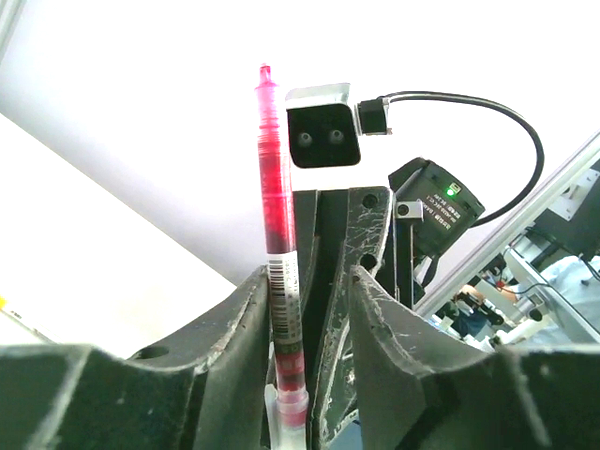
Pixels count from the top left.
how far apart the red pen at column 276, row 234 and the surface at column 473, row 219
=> approximately 19.5 cm
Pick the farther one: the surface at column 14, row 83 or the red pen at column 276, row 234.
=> the surface at column 14, row 83
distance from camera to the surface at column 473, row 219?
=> approximately 27.1 cm
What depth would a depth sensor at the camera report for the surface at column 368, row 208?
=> approximately 19.7 cm
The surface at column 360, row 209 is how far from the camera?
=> approximately 19.7 cm
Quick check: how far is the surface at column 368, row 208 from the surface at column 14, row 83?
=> approximately 93.9 cm
